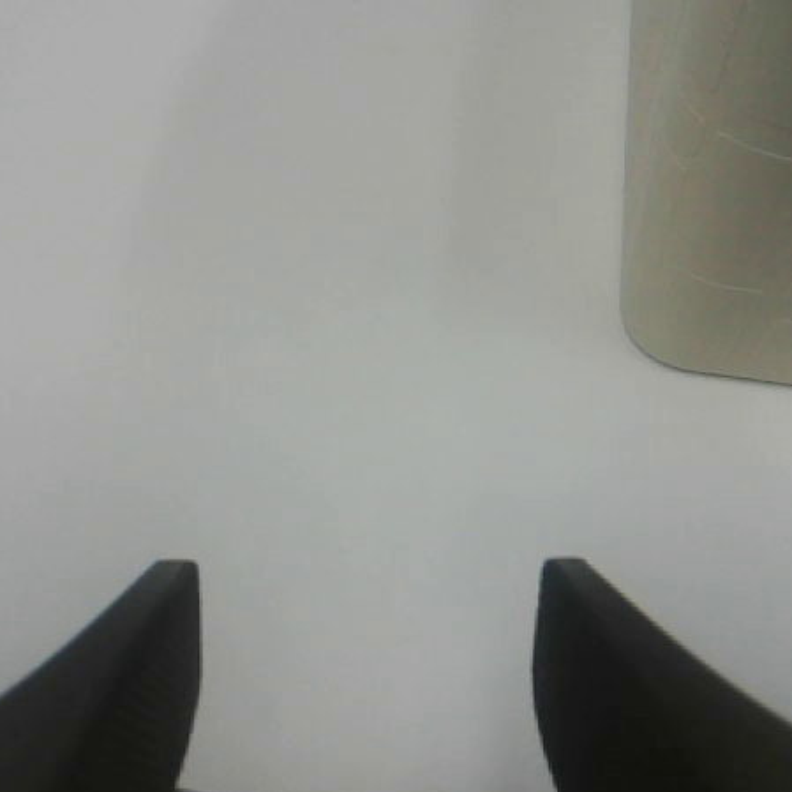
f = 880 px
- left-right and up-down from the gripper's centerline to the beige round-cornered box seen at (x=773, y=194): 13.1 cm right; 3.1 cm up
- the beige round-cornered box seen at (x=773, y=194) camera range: 28.0 cm
